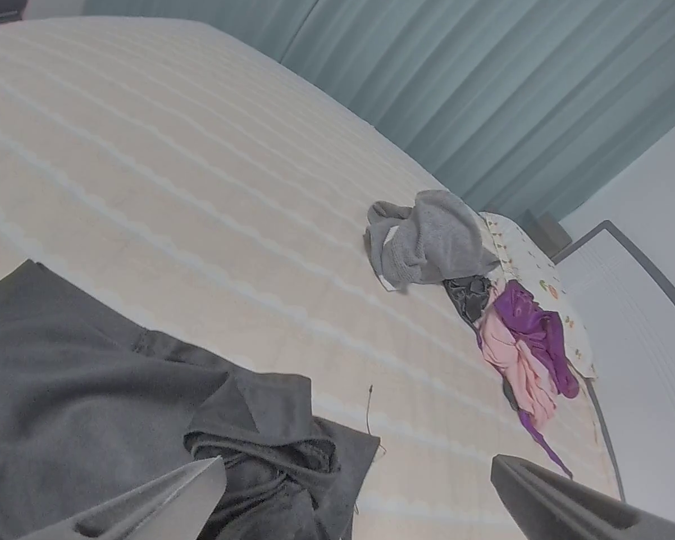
less depth (the point at x=222, y=68 vs the point at x=452, y=476)	point at x=452, y=476
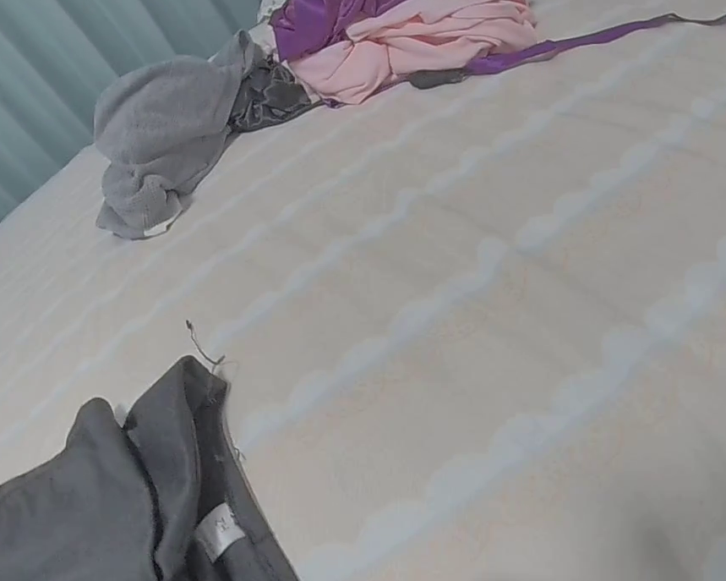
less depth (the point at x=463, y=39 vs the point at x=185, y=511)	point at x=185, y=511
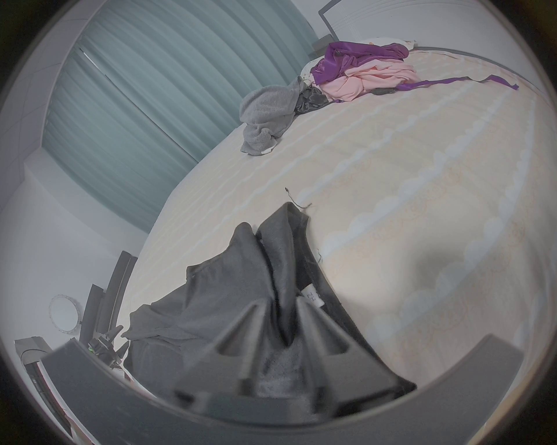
less depth (the point at x=399, y=201 vs the point at x=204, y=203)	point at x=399, y=201
